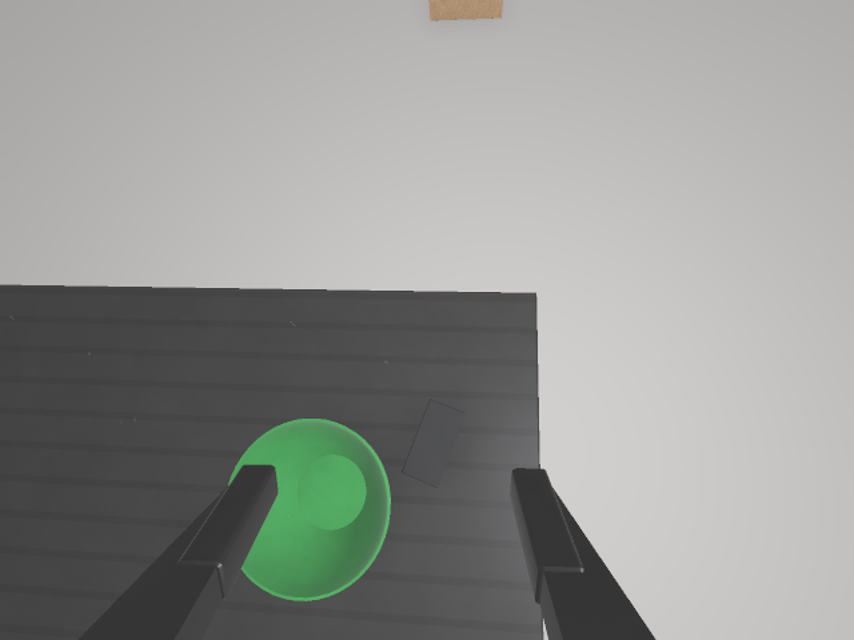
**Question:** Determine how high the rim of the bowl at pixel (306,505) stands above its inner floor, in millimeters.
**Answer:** 68

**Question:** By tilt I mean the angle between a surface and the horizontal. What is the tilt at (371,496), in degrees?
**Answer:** 55

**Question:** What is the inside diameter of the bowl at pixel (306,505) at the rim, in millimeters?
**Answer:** 130

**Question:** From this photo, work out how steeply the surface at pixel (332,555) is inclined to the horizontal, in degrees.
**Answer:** 60

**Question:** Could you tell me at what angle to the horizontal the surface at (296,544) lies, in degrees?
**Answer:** 59

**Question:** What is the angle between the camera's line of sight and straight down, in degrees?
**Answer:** 14

